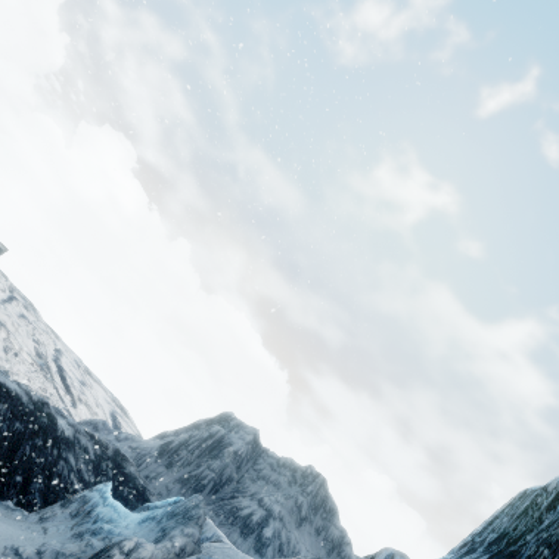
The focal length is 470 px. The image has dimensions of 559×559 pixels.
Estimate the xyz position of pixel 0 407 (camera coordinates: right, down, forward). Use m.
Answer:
(-10.71, 4.93, 18.62)

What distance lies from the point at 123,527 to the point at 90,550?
4.80ft

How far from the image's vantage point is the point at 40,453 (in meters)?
20.1

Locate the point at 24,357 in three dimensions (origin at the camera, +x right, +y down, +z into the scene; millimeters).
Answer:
(-21634, 6611, 40931)

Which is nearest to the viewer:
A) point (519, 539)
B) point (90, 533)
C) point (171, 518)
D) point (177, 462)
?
point (90, 533)

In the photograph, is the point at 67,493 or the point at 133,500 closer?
the point at 67,493

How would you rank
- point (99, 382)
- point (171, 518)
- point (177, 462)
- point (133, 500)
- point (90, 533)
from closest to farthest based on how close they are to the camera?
point (90, 533) → point (171, 518) → point (133, 500) → point (177, 462) → point (99, 382)

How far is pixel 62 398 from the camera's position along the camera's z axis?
144 feet

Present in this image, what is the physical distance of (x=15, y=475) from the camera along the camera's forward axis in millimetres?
18364

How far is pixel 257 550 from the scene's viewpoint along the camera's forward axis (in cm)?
2881

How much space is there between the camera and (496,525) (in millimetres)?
20604

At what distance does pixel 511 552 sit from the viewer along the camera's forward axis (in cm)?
1833

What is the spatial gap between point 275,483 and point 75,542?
25.7 metres

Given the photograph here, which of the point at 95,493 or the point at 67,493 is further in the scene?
the point at 67,493

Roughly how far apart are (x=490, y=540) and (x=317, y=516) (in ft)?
64.8

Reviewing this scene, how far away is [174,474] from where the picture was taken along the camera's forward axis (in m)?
34.8

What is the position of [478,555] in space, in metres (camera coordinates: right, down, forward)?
(8.00, 11.02, 19.04)

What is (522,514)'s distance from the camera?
1995cm

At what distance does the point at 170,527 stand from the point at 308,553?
77.9 feet

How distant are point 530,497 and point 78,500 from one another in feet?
59.8

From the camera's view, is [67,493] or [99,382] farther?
[99,382]

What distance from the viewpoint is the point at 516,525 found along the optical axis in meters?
19.5

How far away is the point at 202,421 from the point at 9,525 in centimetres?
3066
